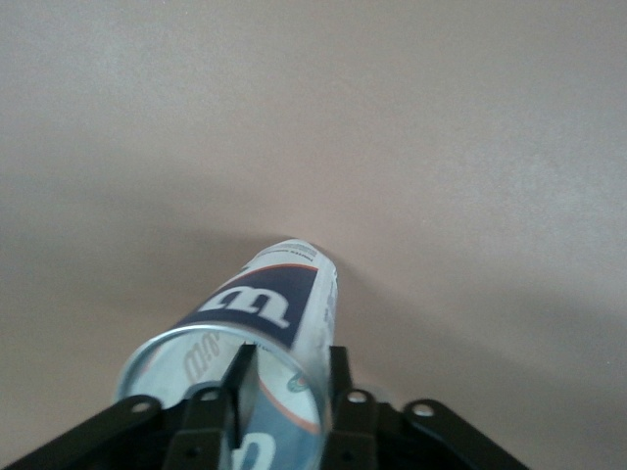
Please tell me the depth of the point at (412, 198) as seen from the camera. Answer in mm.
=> 316
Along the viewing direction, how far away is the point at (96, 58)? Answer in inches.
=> 12
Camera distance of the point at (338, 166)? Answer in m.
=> 0.32
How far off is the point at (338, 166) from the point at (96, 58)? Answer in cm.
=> 22
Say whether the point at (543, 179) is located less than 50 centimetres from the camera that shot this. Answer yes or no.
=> Yes
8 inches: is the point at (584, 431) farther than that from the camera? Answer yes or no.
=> Yes
